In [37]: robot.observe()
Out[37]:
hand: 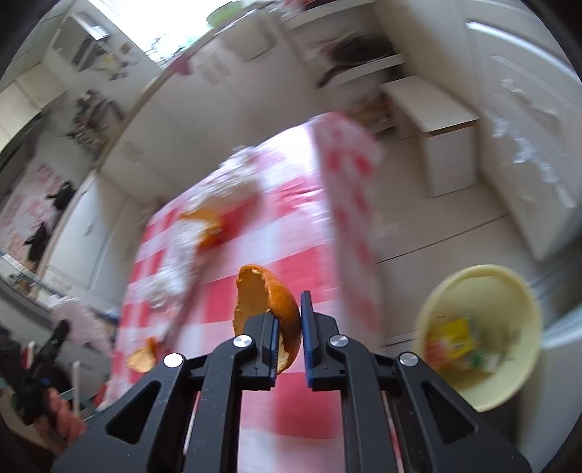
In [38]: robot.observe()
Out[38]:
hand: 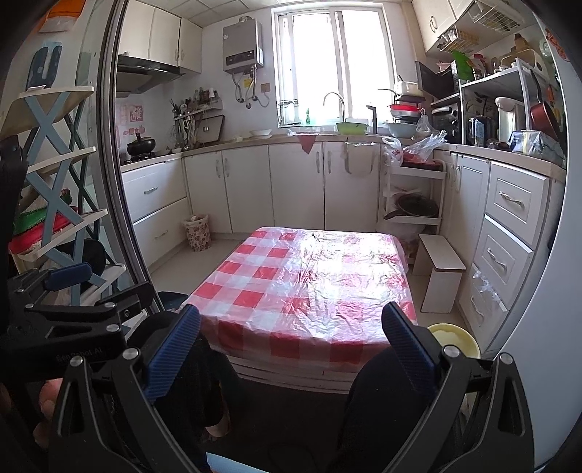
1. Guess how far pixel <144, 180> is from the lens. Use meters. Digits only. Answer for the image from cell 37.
1.239
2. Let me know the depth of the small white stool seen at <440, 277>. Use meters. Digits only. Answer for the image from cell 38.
0.818
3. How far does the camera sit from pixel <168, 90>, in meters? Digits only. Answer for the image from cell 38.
1.647
